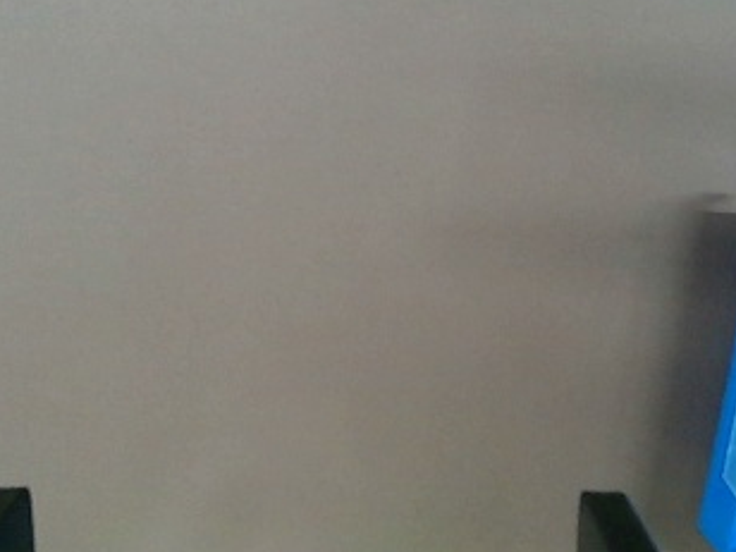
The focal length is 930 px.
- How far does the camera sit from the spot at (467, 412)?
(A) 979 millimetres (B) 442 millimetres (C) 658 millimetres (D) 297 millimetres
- (C)
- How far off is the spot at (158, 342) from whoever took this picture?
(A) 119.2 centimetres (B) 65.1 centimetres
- (B)
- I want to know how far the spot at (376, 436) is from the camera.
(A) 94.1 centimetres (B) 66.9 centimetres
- (B)
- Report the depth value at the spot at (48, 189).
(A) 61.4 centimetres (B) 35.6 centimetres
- (A)
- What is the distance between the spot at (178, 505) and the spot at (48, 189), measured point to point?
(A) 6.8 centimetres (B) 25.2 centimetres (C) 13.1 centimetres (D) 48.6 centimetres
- (B)
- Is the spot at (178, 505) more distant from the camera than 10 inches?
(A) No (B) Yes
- (B)
